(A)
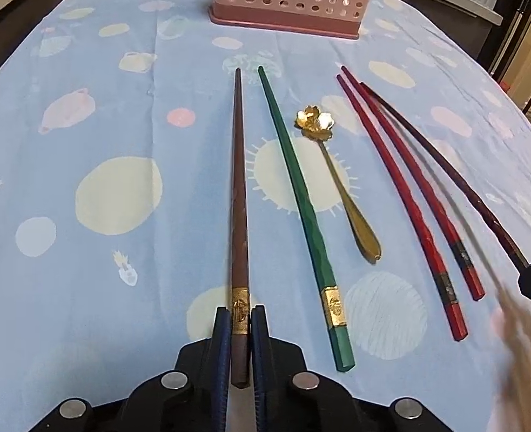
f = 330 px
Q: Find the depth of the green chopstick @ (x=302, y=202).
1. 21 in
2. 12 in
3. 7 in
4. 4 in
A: 3.
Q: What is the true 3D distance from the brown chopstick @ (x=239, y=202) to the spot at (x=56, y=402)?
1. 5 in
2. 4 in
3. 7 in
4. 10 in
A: 1.
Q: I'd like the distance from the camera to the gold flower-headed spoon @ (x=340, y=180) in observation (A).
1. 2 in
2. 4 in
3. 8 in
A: 3.
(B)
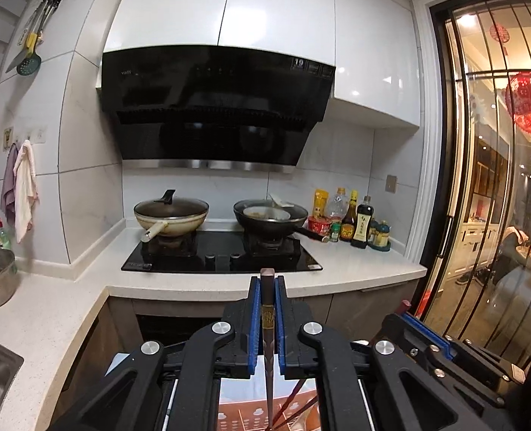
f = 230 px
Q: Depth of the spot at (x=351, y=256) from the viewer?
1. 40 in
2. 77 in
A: 1.
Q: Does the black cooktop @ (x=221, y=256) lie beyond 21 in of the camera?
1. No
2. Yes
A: 2.
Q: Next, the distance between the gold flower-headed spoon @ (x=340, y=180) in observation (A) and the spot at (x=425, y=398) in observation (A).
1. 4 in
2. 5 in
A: 2.
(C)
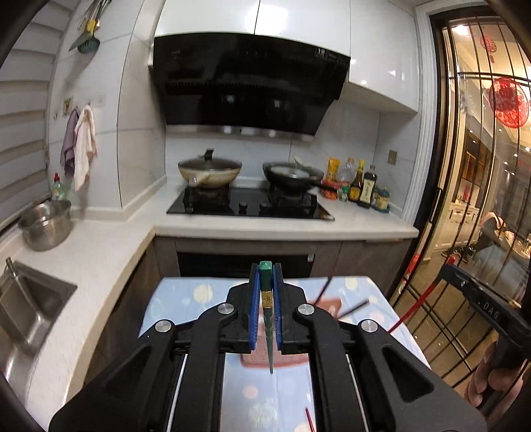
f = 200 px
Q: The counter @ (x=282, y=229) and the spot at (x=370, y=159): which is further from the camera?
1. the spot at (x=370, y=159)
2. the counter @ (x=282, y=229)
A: 1.
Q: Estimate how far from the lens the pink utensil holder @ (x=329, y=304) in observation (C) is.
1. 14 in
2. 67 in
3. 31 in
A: 1.
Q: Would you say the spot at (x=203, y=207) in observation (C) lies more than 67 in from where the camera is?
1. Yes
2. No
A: 2.
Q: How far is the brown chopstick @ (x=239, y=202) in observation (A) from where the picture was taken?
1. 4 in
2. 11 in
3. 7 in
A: 3.
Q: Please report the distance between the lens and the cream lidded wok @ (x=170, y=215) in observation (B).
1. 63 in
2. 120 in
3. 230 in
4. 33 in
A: 4.
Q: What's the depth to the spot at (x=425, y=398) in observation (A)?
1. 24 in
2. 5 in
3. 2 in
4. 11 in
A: 2.
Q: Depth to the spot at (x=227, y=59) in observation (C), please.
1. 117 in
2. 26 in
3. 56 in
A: 2.
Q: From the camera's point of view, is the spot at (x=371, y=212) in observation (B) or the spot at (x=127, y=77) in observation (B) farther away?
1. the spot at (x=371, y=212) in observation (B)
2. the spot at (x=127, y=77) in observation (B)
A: 1.
